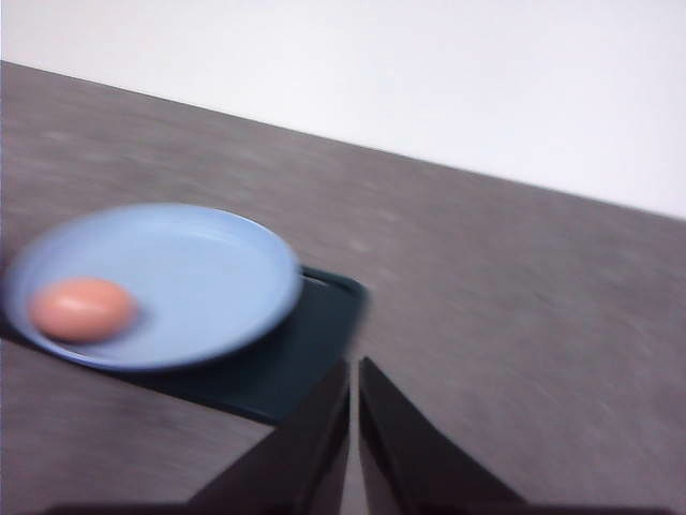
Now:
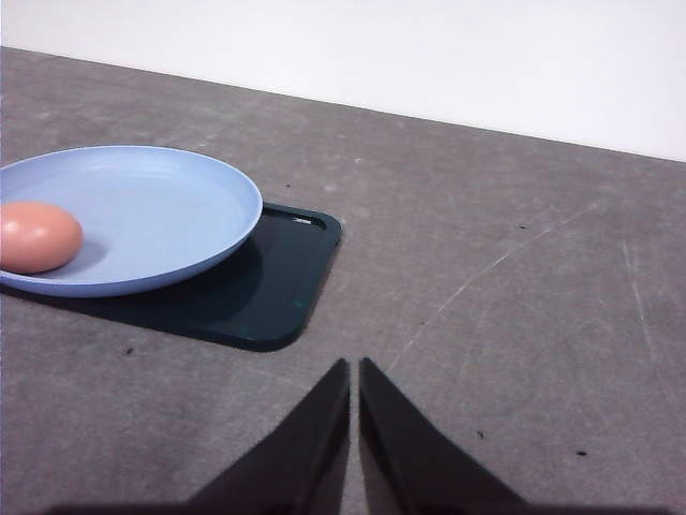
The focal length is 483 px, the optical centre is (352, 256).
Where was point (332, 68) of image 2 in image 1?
[367, 114]
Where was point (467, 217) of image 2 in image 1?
[488, 283]
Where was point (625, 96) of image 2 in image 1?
[653, 157]
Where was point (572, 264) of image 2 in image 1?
[586, 342]
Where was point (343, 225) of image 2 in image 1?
[370, 291]
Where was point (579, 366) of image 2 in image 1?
[582, 457]
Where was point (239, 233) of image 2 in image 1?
[276, 303]
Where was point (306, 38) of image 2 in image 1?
[344, 85]
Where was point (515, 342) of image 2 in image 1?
[524, 428]
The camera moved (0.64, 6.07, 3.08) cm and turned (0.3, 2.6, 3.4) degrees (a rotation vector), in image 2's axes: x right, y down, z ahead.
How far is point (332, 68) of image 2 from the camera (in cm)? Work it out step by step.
Same point in image 1: (367, 114)
Lens distortion: small
Without the rotation = (367, 114) rotated by (-0.3, -2.6, -3.4) degrees = (337, 117)
Shift in y = 117 - 68 = 49 px
Pixels from centre = 117 - 256 = -139 px
Depth = (focal length * move down - pixels from centre * move ahead) / shift = (483 * 6.07 - (-139) * 3.08) / 49 = (2931.81 - (-428.12)) / 49 = 3359.93 / 49 = 68.6 cm
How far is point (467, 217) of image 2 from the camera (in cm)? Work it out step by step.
Same point in image 1: (488, 283)
Lens distortion: small
Without the rotation = (488, 283) rotated by (-0.3, -2.6, -3.4) degrees = (466, 278)
Shift in y = 278 - 217 = 61 px
Pixels from centre = 278 - 256 = 22 px
Depth = (focal length * move down - pixels from centre * move ahead) / shift = (483 * 6.07 - 22 * 3.08) / 61 = (2931.81 - 67.76) / 61 = 2864.05 / 61 = 47.0 cm
